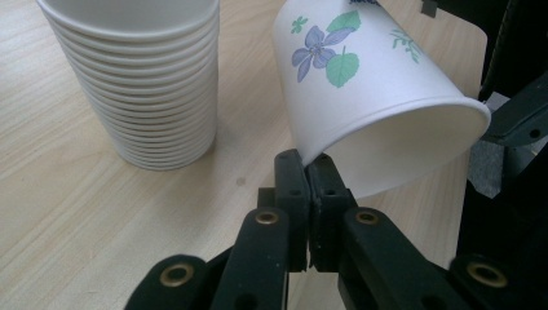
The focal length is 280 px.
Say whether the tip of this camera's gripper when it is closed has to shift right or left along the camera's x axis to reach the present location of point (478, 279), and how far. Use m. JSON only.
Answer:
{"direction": "right", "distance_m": 0.028}

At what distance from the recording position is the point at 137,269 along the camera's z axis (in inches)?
5.92

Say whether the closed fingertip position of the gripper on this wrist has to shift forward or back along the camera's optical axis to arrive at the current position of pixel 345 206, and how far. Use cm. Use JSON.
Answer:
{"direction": "back", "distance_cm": 3.6}

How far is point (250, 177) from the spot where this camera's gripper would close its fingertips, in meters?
0.086

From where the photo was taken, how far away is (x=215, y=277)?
6.1 cm

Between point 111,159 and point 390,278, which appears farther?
point 111,159

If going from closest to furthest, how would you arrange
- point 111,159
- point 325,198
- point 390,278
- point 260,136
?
point 390,278
point 325,198
point 111,159
point 260,136

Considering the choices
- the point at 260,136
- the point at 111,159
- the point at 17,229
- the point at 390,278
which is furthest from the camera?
the point at 260,136

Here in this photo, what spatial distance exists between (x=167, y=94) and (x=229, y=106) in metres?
0.096

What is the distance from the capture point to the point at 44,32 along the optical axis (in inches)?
9.11

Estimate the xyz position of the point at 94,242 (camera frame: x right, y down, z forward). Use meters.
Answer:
(-0.099, 0.049, 0.154)

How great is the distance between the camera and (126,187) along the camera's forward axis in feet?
0.568

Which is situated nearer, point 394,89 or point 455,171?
point 394,89

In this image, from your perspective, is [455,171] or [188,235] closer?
[188,235]

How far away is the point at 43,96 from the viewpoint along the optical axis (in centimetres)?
19.8

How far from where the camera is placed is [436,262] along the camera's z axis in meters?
0.186

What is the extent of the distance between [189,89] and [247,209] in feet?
0.274

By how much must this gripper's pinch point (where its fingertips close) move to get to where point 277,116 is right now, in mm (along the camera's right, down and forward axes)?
(-7, -37, 117)

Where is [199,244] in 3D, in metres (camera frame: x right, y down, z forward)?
(-0.043, 0.053, 0.163)

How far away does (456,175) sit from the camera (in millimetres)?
230

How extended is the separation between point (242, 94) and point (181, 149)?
8.6 cm

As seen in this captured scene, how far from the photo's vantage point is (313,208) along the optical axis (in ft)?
0.265

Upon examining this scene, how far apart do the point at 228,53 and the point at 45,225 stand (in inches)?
7.49

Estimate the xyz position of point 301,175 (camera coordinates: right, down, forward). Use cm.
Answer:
(0.9, 0.7, 9.0)

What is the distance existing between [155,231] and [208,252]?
0.033 m

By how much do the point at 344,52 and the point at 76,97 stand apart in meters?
0.202

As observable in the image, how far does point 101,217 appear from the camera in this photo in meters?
0.161
